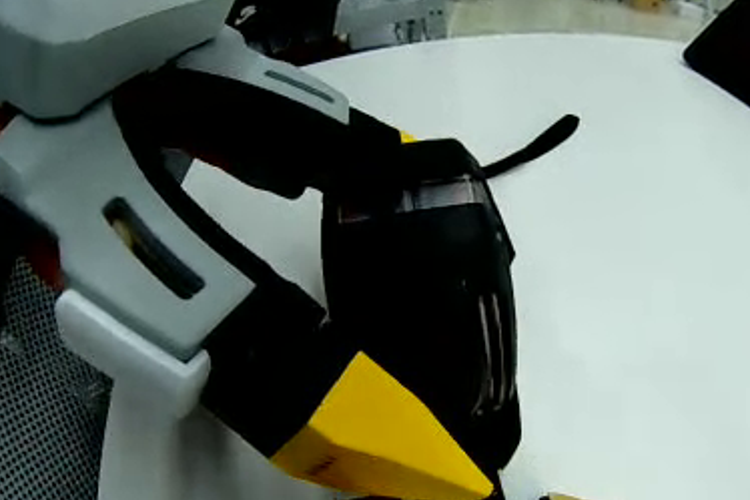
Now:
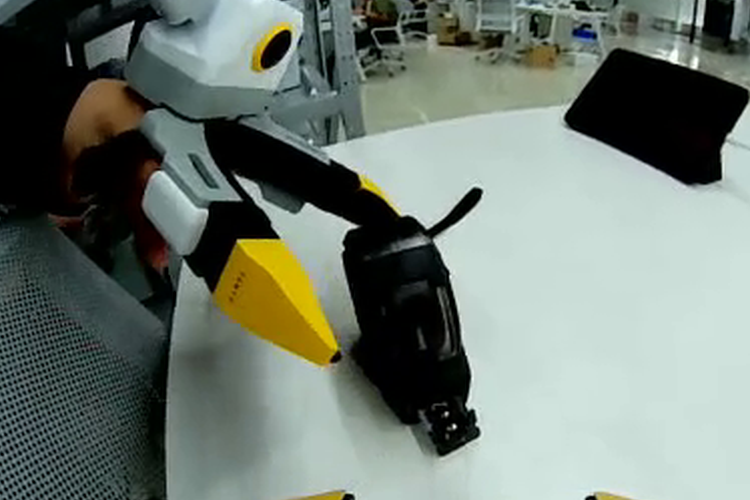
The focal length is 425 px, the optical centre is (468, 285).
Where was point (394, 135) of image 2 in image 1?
[479, 40]
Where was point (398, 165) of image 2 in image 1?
[477, 74]
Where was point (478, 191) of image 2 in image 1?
[573, 120]
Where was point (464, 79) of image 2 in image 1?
[563, 9]
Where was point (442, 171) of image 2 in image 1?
[530, 90]
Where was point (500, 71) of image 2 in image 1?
[601, 7]
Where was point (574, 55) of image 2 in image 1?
[680, 4]
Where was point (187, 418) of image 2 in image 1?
[136, 388]
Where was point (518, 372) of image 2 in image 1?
[596, 413]
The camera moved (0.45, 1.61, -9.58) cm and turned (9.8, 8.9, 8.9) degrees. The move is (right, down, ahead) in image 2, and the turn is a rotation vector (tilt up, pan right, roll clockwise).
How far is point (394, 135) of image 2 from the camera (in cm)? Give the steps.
Match in image 1: (479, 40)
Lens distortion: too large to triangulate
Estimated depth ≈ 52.8 cm
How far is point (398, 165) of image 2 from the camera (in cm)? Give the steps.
Match in image 1: (477, 74)
Lens distortion: too large to triangulate
Estimated depth ≈ 45.2 cm
